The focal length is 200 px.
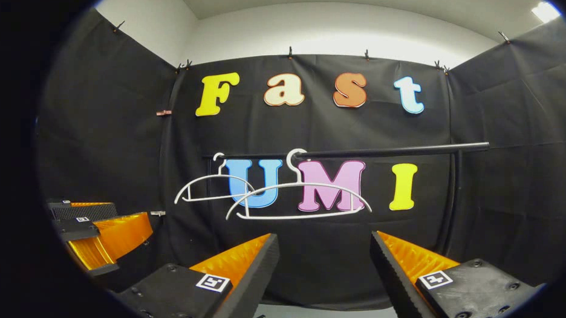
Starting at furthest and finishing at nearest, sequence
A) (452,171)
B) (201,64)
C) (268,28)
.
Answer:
(268,28) → (201,64) → (452,171)

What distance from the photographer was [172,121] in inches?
43.05

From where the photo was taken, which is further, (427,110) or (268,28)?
(268,28)

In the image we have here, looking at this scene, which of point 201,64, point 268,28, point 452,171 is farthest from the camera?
point 268,28

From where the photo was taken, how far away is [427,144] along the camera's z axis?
0.890 meters

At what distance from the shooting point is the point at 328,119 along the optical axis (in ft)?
3.253

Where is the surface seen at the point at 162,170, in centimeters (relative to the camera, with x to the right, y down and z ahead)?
(-78.4, 9.2, 106.8)

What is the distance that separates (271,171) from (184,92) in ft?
2.776

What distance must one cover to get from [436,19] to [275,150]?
2.550 m

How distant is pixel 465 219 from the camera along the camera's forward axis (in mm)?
676

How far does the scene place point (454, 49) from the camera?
107.9cm

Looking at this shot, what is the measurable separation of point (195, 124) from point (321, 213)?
93.1 centimetres

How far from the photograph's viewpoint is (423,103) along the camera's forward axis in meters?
0.907

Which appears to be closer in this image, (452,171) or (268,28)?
(452,171)

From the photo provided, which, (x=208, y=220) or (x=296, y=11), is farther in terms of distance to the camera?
(x=296, y=11)

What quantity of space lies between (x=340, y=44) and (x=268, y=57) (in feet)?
2.030

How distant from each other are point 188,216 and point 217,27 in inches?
73.77

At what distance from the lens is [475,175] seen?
66.1 cm

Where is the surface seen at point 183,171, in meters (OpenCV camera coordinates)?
(-0.622, 0.097, 1.086)

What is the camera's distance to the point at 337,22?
4.288 ft

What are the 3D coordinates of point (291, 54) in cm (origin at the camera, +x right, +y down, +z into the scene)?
(2.5, -75.8, 107.6)

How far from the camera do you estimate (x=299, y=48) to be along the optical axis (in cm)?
112.4

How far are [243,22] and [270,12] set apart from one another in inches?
11.96
